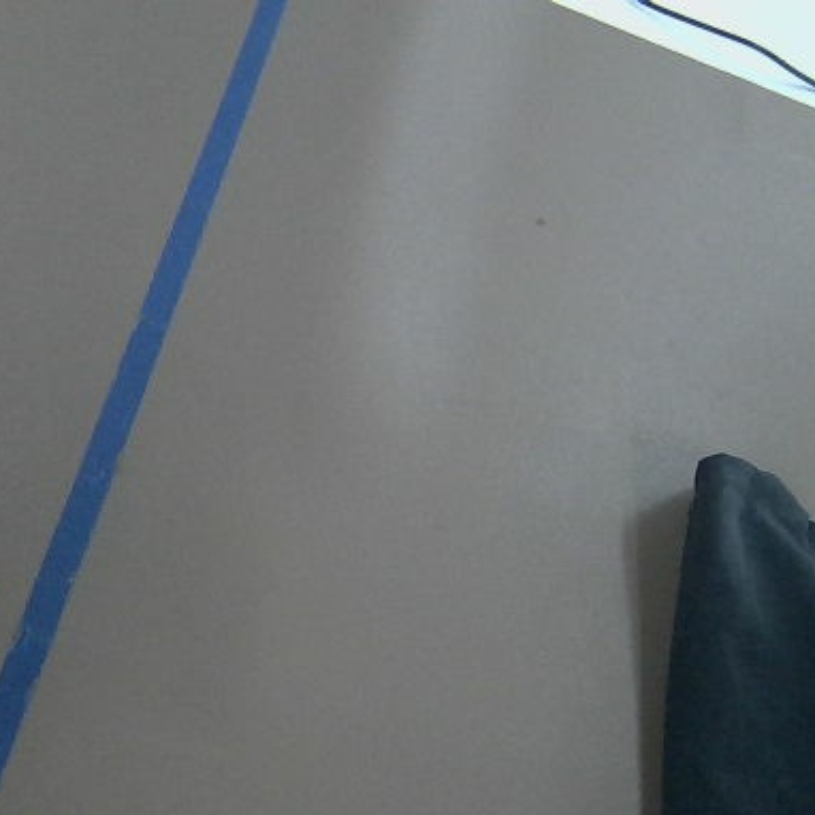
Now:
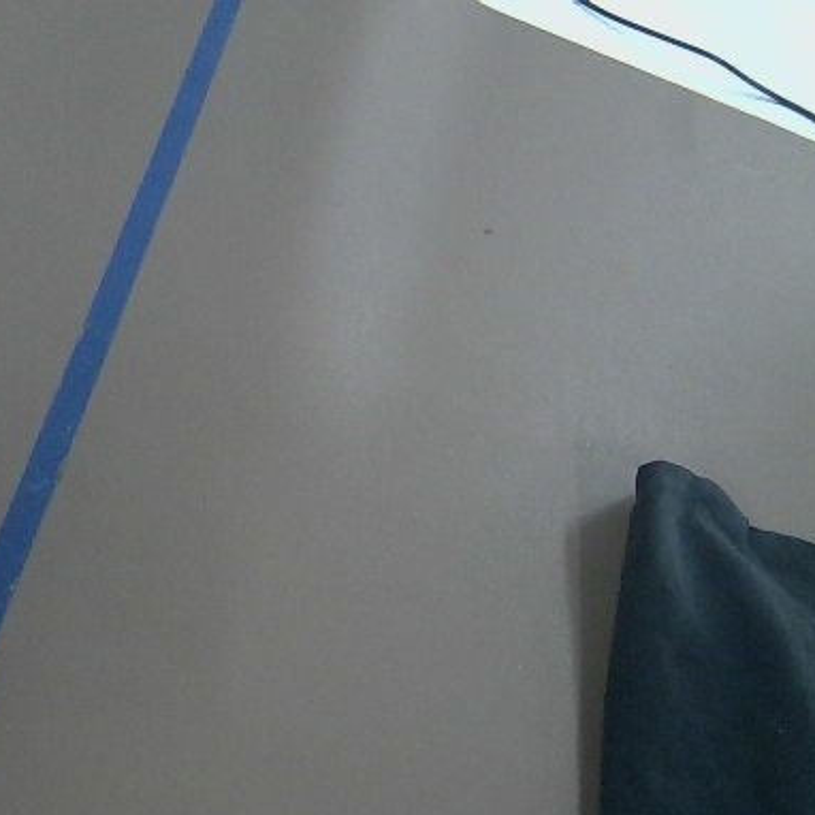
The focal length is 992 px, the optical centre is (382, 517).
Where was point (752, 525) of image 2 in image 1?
[813, 521]
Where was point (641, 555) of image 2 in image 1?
[702, 550]
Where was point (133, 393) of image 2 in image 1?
[189, 385]
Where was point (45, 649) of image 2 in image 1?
[105, 643]
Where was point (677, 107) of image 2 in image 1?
[729, 96]
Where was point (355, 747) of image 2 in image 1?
[415, 744]
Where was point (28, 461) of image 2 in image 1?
[86, 454]
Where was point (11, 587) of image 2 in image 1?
[70, 581]
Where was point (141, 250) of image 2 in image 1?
[195, 241]
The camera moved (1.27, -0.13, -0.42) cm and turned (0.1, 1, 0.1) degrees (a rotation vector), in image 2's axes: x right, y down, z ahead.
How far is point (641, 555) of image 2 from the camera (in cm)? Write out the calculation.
In image 1: (702, 550)
Lens distortion: small
With the camera's turn undone = (702, 550) rotated by (-0.1, -1, -0.1) degrees = (683, 551)
Disparity in x = 683 − 641 = 42 px
Pixels from centre = 683 − 382 = 301 px
Depth = (focal length × move right − pixels from centre × move ahead) / disparity = (992 × 1.27 − 301 × (-0.42)) / 42 = (1259.84 − (-126.42)) / 42 = 1386.26 / 42 = 33.0 cm
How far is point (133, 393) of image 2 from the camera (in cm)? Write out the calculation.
In image 1: (189, 385)
Lens distortion: small
With the camera's turn undone = (189, 385) rotated by (-0.1, -1, -0.1) degrees = (171, 387)
Disparity in x = 171 − 133 = 38 px
Pixels from centre = 171 − 382 = -211 px
Depth = (focal length × move right − pixels from centre × move ahead) / disparity = (992 × 1.27 − (-211) × (-0.42)) / 38 = (1259.84 − 88.62) / 38 = 1171.22 / 38 = 30.8 cm
